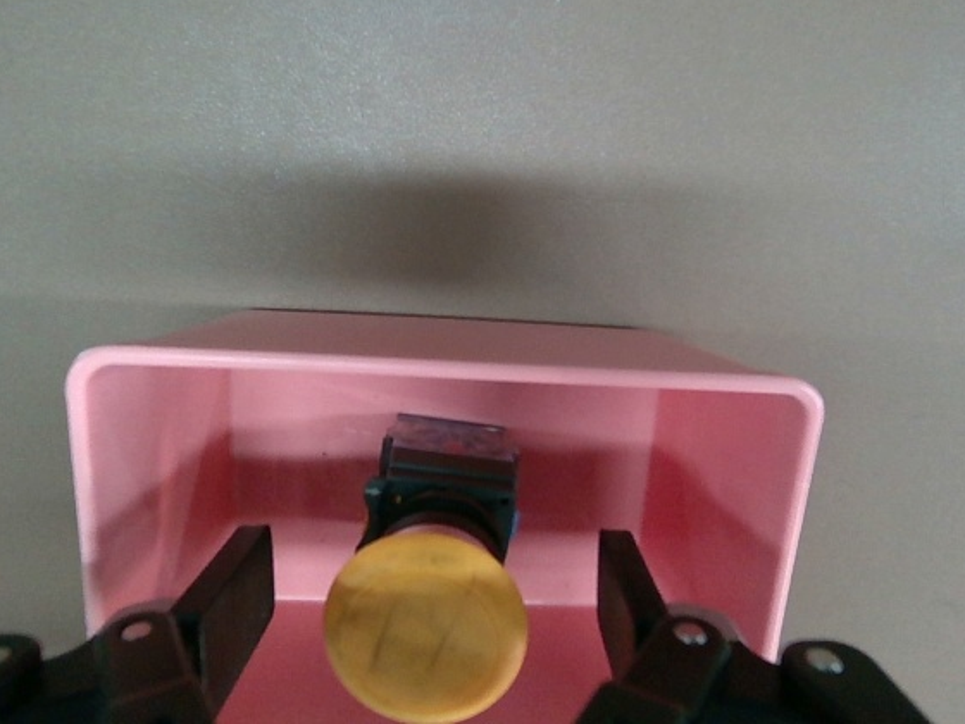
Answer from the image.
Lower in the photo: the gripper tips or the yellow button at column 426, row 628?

the yellow button at column 426, row 628

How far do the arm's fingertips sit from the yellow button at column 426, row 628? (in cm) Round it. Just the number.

4

